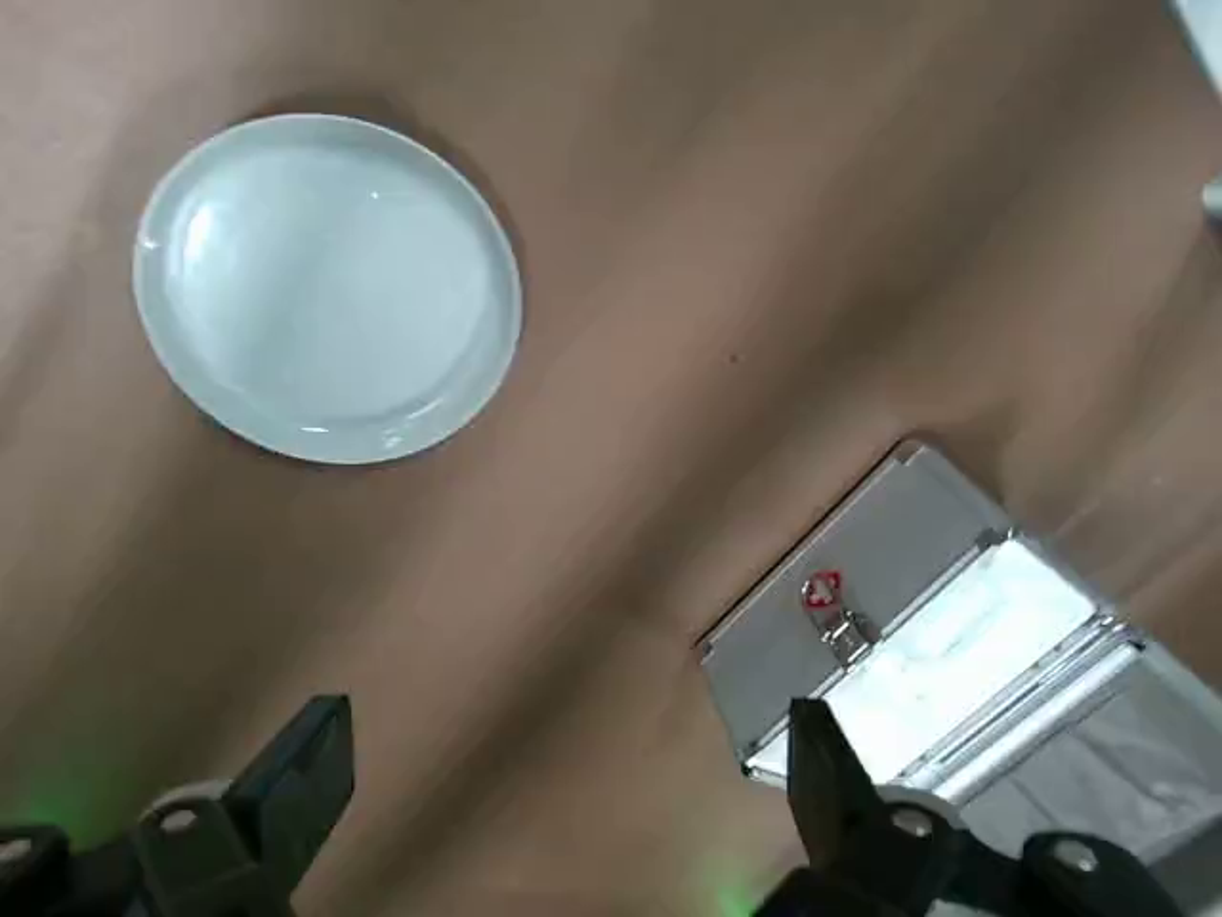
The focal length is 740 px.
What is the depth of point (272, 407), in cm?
41.0
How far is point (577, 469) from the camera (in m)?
0.490
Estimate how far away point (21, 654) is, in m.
0.467
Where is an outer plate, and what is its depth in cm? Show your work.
Pixel: (325, 277)
Opposite edges: (272, 450), (379, 129)
Size in pixels = sqrt((379 - 272)^2 + (450 - 129)^2) = 338 px
True size ≈ 18.1 cm
Depth = focal length * true size / size in pixels = 740 * 18.1 / 338 = 39.6 cm
